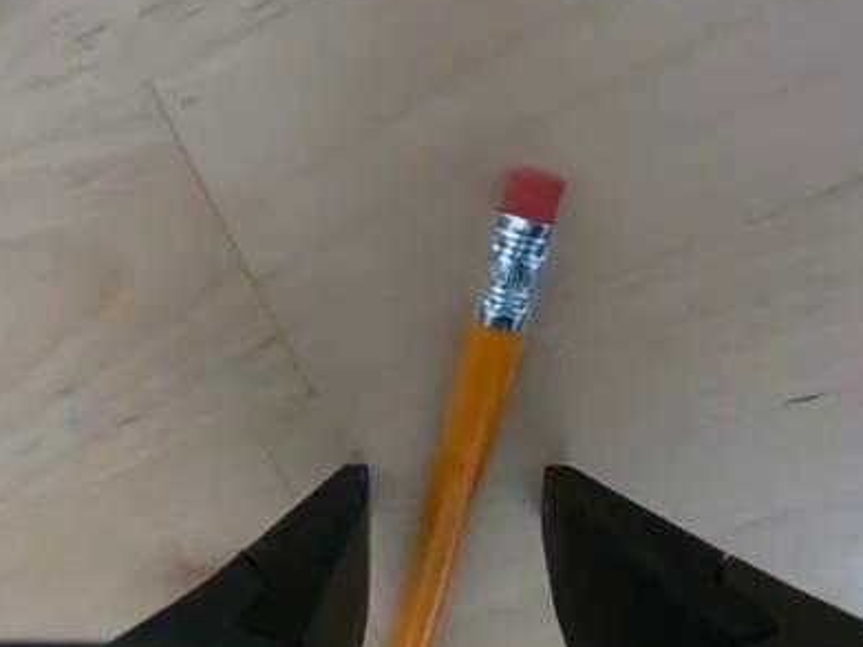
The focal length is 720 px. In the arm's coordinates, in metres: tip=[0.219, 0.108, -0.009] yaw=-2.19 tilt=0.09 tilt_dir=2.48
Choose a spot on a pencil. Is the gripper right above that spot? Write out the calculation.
Pencil: at (462, 467)
Going straight down, the gripper lands at: (453, 489)
Gap right in the picture ≈ 0.002 m
Gap up in the picture ≈ 0.005 m
Picture right, in the arm's axes = (cos(yaw), sin(yaw)) = (cos(-2.19), sin(-2.19)) = (-0.580, -0.814)
Picture up, in the arm's axes = (-sin(yaw), cos(yaw)) = (0.814, -0.580)
Move = gap right · picture right + gap up · picture up = 0.002 · (-0.580, -0.814) + 0.005 · (0.814, -0.580) = (0.003, -0.005) m
New position = tip + move = (0.219, 0.108) + (0.003, -0.005) = (0.222, 0.103) m
Distance to move = √(0.003² + (-0.005)²) = 0.006 m
Lined up (within 0.02 m)? 0.006 < 0.02, so yes
